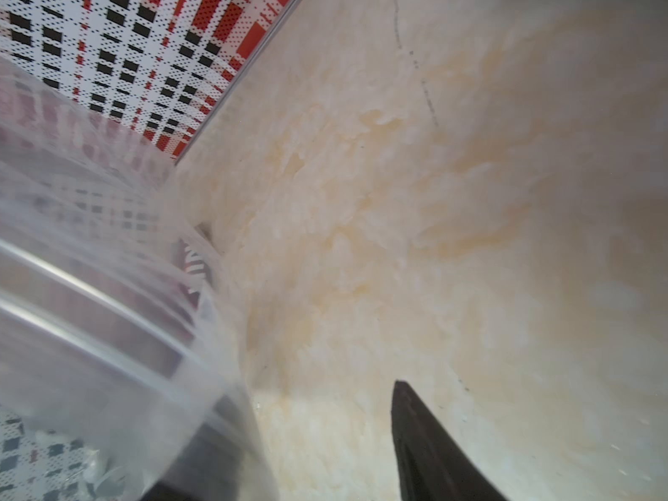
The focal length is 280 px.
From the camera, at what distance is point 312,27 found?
348 mm

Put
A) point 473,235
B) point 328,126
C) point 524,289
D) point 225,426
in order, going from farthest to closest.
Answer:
point 328,126 > point 473,235 > point 524,289 > point 225,426

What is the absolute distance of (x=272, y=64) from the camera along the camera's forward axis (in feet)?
1.331

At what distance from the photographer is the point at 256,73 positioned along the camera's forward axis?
17.20 inches

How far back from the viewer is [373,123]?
10.45 inches

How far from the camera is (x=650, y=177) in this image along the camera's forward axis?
0.479 ft

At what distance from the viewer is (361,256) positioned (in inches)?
10.23

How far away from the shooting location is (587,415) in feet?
0.502

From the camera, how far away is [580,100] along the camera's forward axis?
0.166 metres

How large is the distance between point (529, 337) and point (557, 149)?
101 millimetres

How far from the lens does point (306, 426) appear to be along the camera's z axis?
0.287 metres

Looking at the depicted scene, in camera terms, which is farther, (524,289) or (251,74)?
(251,74)

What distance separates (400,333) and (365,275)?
0.054m

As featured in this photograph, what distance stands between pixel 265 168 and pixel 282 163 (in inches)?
1.67

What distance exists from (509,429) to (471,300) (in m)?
0.070

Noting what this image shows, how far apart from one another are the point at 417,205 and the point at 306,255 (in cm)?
13.3

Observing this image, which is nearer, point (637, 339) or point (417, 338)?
point (637, 339)

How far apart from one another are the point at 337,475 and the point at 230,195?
15.06 inches

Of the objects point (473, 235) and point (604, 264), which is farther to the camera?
point (473, 235)

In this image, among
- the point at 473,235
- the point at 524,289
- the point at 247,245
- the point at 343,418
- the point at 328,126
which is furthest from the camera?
the point at 247,245

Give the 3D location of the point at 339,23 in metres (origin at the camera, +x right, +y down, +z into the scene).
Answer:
(0.004, -0.236, 0.314)

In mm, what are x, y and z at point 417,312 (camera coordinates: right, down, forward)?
(61, 43, 218)

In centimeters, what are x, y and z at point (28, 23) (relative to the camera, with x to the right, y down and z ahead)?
(-44.9, -31.0, 37.8)
